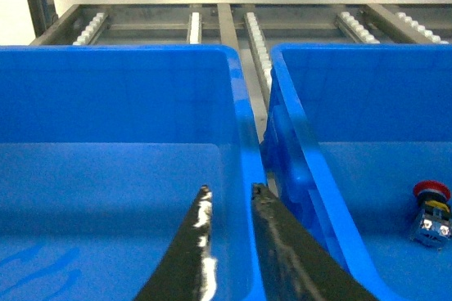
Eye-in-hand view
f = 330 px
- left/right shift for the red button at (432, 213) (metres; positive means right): 0.25
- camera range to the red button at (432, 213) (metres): 0.37
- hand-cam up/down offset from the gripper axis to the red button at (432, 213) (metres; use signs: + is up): -0.20
